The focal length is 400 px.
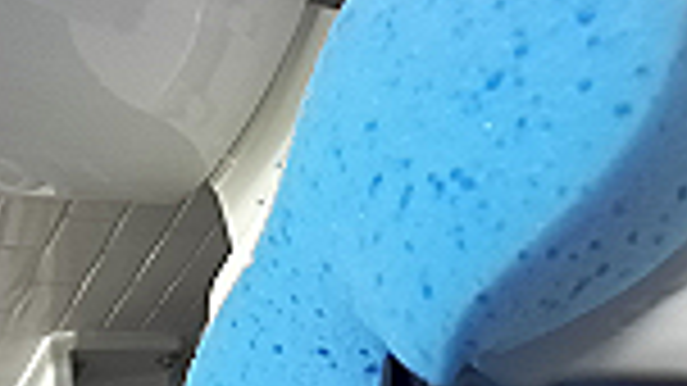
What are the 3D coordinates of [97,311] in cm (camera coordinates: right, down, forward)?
(-48.7, 23.5, 79.2)

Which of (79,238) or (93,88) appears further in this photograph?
(79,238)

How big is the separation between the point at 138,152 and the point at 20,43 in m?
0.123

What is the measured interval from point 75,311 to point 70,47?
64.5 centimetres

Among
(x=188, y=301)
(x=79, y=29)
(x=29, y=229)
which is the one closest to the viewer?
(x=79, y=29)

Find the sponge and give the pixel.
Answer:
[489, 179]

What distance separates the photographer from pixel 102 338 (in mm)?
841

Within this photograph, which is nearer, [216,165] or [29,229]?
[216,165]

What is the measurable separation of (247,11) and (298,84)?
0.246 ft

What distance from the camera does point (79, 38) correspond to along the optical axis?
302mm

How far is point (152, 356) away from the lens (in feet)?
3.076

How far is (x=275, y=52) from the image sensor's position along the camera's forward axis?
1.210ft

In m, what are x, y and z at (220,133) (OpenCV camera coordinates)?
(-0.123, -0.059, 0.398)

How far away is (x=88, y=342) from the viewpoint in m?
0.817

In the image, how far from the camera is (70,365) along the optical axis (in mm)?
774

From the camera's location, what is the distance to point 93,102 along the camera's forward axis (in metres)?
0.335

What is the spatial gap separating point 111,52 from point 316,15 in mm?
179

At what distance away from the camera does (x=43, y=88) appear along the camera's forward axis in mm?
315
